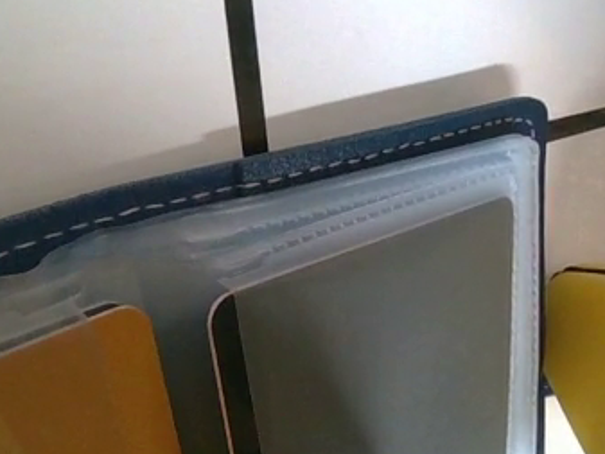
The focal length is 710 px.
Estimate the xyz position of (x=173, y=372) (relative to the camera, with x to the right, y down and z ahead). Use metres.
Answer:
(-0.014, 0.016, 0.079)

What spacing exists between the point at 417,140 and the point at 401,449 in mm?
44

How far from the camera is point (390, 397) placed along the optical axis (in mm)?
95

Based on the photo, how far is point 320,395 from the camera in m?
0.09

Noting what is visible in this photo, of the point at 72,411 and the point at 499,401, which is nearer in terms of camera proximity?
the point at 72,411

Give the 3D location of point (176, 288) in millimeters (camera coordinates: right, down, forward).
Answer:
(-14, 7, 79)

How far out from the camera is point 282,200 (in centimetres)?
8.8

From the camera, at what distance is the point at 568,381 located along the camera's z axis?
0.410ft

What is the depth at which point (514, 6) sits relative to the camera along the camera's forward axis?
120mm

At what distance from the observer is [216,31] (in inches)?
3.40

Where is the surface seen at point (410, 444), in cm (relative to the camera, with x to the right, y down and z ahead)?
(1.6, 3.1, 9.9)

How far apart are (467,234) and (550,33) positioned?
4.9cm

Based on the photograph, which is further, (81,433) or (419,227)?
(419,227)

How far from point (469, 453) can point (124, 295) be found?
0.206ft

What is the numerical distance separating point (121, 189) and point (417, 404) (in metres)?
0.05

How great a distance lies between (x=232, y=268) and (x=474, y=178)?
0.04 metres

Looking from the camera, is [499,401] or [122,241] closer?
[122,241]

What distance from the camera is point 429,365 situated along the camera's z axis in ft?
0.33

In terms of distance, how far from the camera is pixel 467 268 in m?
0.10

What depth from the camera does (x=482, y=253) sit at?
0.339ft

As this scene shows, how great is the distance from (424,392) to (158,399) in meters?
0.04
